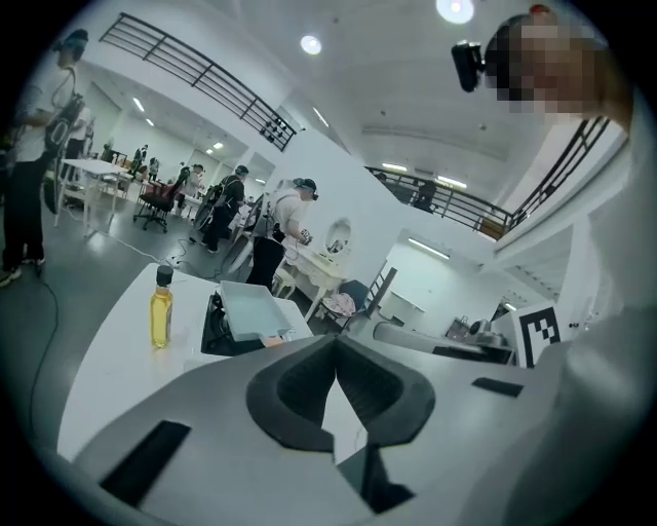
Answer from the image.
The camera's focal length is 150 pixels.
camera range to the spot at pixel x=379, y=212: 223.7 centimetres
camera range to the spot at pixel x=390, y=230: 213.2 centimetres
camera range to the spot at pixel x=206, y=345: 25.3 centimetres
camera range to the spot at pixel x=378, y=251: 216.2 centimetres
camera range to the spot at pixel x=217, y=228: 219.3 centimetres
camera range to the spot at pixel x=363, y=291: 205.6 centimetres
